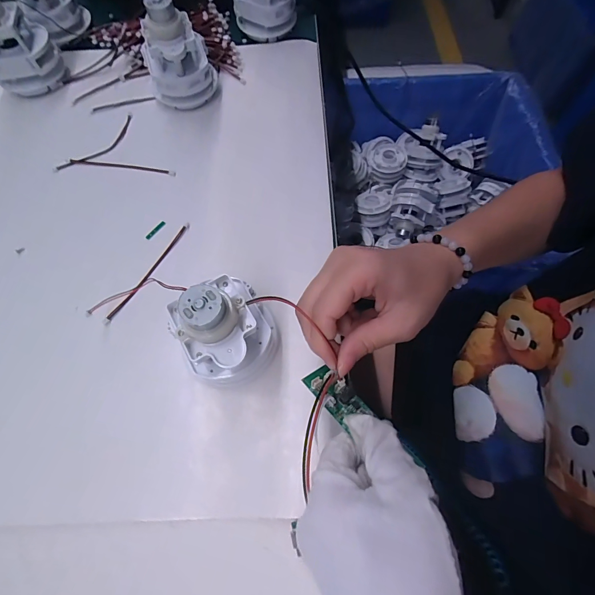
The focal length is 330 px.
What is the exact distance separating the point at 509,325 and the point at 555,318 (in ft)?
0.151

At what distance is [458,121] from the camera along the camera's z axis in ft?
2.247

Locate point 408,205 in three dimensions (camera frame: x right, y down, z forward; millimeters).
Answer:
(185, -153, 552)

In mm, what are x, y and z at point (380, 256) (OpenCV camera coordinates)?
(46, -23, 186)

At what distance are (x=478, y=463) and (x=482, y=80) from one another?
0.685 m

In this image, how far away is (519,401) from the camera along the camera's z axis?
312 millimetres

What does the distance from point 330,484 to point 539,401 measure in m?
0.251

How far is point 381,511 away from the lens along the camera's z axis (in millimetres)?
143

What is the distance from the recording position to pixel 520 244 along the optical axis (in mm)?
268

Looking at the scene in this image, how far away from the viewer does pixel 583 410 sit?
0.782 ft

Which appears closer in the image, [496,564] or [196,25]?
[496,564]

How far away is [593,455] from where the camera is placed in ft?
0.748

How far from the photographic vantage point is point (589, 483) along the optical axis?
23.2 centimetres

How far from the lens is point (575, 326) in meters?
0.264

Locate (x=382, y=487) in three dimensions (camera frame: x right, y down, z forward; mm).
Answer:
(39, 87, 152)

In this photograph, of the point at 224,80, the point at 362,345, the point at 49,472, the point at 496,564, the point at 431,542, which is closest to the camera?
the point at 431,542

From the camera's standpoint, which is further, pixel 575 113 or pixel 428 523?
pixel 575 113

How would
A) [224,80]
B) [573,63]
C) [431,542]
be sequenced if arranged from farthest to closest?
[573,63], [224,80], [431,542]

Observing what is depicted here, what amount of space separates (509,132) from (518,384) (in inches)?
21.58

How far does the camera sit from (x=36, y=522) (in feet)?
0.685

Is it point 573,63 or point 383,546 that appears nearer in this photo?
point 383,546

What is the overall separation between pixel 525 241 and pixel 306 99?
0.261 metres

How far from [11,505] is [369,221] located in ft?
1.872
